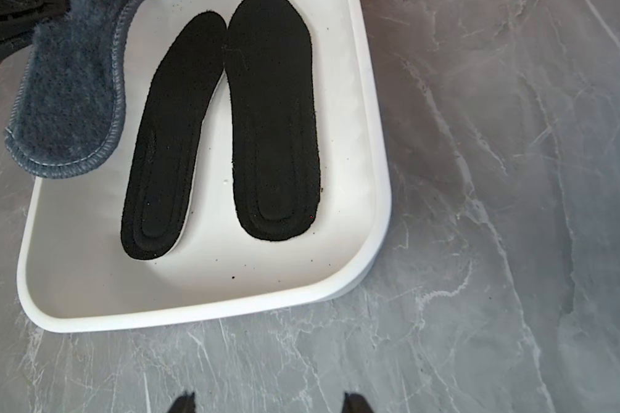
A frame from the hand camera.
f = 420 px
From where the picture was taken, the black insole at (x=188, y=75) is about 38 cm away.
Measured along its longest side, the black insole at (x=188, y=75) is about 23 cm.
